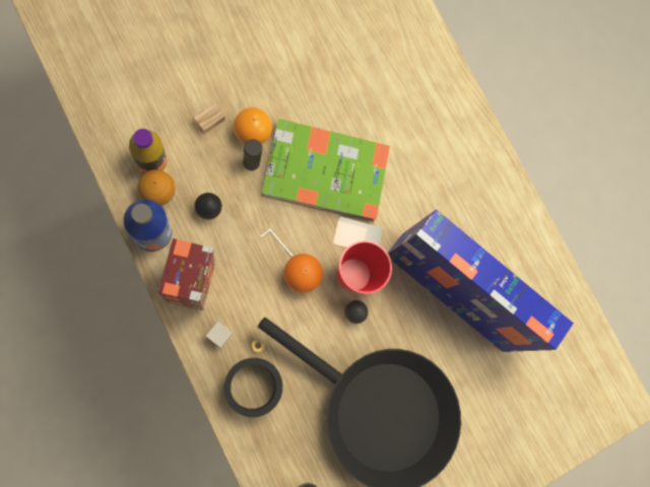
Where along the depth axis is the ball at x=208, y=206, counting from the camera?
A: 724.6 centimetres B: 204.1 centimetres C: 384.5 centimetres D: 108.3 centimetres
D
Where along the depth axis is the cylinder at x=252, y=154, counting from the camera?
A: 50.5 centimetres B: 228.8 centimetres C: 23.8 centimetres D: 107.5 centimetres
D
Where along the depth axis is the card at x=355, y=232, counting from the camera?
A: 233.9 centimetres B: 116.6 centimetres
B
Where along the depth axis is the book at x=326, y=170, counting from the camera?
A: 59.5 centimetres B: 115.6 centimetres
B
